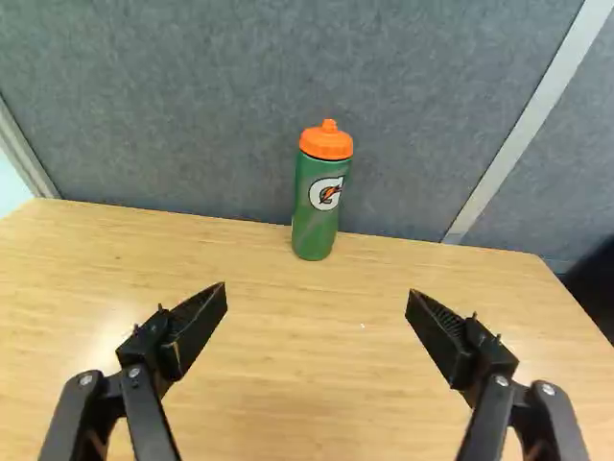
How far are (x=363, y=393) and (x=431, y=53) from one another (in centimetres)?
43.8

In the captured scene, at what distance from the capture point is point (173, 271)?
360 mm

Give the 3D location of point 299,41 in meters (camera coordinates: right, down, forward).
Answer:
(-0.021, -0.261, 0.298)

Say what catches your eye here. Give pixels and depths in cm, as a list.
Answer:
- wooden table (317, 355): 29.1 cm
- green bottle (317, 206): 32.3 cm

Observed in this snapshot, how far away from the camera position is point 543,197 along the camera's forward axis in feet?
1.411

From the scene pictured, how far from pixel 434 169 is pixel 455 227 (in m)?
0.152

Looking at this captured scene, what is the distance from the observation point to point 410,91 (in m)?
0.330

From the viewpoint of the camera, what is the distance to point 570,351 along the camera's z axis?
32.9 centimetres

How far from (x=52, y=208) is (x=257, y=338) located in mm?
492

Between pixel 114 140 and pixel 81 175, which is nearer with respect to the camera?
pixel 114 140

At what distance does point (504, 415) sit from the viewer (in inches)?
3.46

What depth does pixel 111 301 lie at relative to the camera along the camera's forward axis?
31.2 cm

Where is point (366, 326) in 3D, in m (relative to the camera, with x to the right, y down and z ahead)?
(0.073, 0.122, 0.327)

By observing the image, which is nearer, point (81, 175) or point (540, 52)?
point (540, 52)

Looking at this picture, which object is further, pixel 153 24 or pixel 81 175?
pixel 81 175

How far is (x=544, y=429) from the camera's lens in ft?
0.279

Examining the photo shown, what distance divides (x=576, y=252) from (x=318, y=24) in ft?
2.326

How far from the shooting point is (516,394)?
0.102 m
